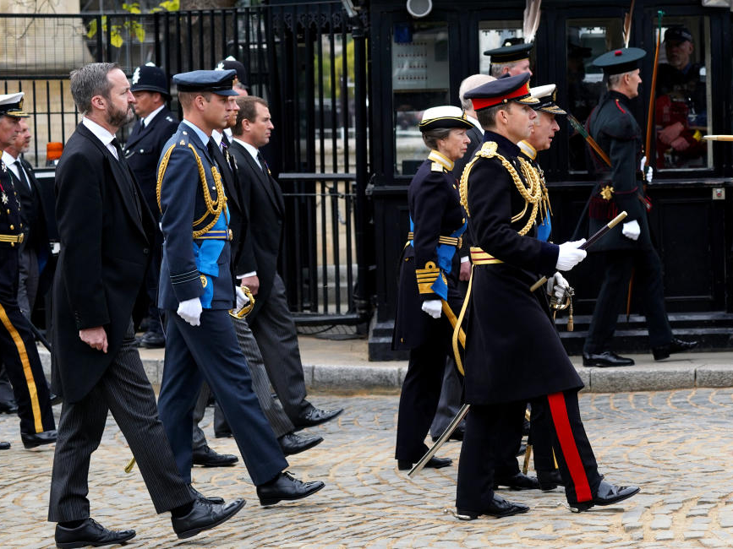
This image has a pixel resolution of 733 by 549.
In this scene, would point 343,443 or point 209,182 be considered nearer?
point 209,182

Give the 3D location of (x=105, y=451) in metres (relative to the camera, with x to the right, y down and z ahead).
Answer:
(-1.43, 0.97, 15.29)

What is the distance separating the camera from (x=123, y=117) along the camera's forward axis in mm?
11442

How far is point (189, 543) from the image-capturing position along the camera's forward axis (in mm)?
11183

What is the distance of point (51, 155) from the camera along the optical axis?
22575mm

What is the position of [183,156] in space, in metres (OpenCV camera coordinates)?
(-0.76, -0.49, 11.68)

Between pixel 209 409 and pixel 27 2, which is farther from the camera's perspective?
pixel 27 2

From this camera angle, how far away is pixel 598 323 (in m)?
17.9

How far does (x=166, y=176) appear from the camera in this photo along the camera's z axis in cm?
1172

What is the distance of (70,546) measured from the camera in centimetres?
1119

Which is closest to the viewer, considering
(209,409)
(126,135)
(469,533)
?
(469,533)

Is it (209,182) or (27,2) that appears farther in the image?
(27,2)

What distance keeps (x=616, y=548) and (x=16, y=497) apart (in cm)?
409

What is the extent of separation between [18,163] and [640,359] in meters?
4.40

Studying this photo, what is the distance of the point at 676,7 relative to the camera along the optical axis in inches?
756

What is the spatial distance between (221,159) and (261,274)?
6.89 ft

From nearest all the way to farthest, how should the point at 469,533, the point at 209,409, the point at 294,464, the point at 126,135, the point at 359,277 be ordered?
the point at 469,533 < the point at 294,464 < the point at 209,409 < the point at 359,277 < the point at 126,135

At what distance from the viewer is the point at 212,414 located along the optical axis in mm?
17114

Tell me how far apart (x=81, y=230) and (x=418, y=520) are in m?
1.82

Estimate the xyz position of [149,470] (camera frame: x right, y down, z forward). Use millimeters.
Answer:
(-860, 775, 11043)

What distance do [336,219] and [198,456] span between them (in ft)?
25.2

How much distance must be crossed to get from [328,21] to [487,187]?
10536 millimetres

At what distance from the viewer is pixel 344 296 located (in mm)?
24392
